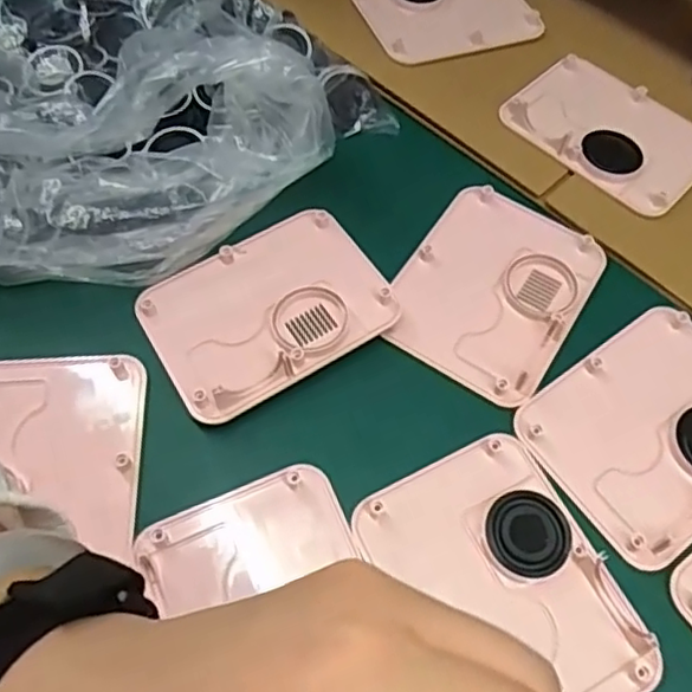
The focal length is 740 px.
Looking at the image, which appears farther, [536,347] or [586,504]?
[536,347]

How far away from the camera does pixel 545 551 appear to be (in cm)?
35.0

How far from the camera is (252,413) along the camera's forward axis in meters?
0.384

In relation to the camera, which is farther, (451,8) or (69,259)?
(451,8)

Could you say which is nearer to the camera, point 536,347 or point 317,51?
point 536,347

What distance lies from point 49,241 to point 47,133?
0.061 meters

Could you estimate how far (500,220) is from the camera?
44.8 cm

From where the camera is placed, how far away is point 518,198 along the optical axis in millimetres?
455

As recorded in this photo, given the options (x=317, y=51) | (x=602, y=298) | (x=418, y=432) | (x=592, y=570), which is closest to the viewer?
(x=592, y=570)

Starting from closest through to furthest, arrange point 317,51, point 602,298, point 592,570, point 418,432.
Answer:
point 592,570 < point 418,432 < point 602,298 < point 317,51

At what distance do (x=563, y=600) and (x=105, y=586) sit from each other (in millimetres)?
216

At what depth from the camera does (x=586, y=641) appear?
33.8 centimetres

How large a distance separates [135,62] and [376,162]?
160mm

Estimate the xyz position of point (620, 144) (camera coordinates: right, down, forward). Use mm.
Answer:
(176, -130, 463)

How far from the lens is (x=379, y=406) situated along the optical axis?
0.385 m

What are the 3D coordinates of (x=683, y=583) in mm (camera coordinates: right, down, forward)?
(155, 108, 351)

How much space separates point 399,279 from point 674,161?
0.669 feet

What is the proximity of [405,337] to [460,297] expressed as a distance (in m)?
0.046

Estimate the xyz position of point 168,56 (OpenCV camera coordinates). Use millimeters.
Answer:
(-102, -167, 412)

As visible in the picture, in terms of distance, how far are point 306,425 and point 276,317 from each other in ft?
0.206

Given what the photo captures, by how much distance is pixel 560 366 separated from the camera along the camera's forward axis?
0.401 meters

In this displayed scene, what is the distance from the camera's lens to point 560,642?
1.108 ft

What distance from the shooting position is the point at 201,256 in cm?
41.8
